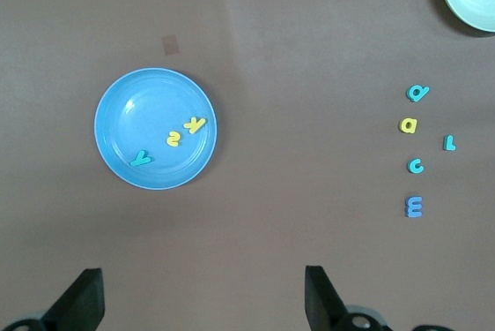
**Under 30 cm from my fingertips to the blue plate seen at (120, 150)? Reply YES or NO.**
NO

